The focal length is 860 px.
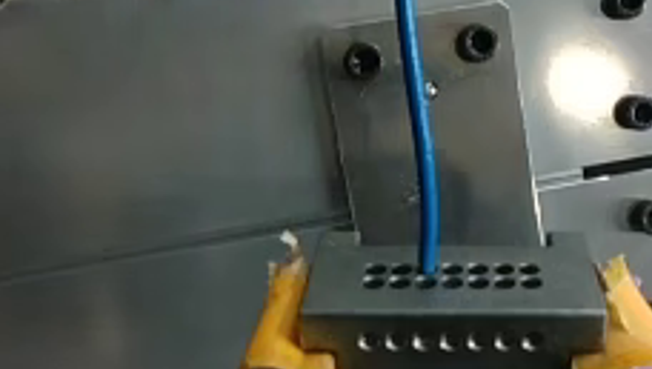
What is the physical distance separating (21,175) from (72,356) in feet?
0.159

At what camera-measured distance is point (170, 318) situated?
9.27 inches

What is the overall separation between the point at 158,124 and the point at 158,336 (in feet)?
0.184

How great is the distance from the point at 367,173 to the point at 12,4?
97 millimetres

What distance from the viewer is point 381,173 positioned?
0.227 metres

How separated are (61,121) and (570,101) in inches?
5.23

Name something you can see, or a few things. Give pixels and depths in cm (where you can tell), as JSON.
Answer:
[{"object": "grey metal connector block", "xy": [453, 307]}, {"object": "small bolted metal plate", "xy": [501, 150], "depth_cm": 22.5}, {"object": "thin blue cable", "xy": [416, 92]}]

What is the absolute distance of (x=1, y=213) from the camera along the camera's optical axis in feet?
0.761

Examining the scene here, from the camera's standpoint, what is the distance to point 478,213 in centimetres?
22.7

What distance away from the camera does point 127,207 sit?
23.2cm

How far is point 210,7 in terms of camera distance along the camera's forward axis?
0.225m

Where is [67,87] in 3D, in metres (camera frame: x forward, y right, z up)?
(0.228, -0.065, 0.025)

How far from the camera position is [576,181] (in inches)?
9.11

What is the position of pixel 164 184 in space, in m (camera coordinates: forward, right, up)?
(0.231, -0.041, 0.000)

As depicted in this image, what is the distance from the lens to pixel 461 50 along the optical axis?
220 mm
